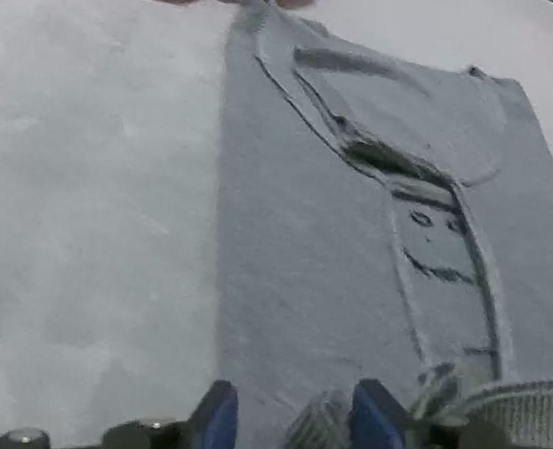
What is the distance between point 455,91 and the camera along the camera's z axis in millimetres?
472

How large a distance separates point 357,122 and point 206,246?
142mm

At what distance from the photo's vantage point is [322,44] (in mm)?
467

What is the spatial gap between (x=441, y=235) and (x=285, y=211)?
0.092 m

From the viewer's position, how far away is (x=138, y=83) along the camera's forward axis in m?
0.378

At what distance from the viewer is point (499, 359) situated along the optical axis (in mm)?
260

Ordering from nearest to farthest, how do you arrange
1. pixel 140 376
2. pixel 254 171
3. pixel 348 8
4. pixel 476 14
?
pixel 140 376, pixel 254 171, pixel 348 8, pixel 476 14

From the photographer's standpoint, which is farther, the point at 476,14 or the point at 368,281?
the point at 476,14

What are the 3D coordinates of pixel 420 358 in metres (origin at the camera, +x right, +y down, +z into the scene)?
(0.063, 0.059, 0.252)

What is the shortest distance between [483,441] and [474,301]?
205 millimetres

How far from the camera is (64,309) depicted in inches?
9.11

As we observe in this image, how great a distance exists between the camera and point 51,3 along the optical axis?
0.442 meters

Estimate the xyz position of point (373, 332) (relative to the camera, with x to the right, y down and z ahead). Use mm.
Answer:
(42, 47, 258)

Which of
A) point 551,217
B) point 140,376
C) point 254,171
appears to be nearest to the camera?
point 140,376

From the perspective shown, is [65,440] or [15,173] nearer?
[65,440]

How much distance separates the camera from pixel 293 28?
18.09 inches

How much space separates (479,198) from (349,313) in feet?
0.481

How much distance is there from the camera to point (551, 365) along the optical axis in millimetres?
266

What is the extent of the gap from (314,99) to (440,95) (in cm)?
12.2

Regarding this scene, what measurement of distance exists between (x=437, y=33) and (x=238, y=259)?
1.548ft

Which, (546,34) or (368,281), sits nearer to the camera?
(368,281)

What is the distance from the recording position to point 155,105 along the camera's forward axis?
362 mm

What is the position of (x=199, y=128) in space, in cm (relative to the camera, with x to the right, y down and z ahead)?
(-4.6, -5.8, 35.5)
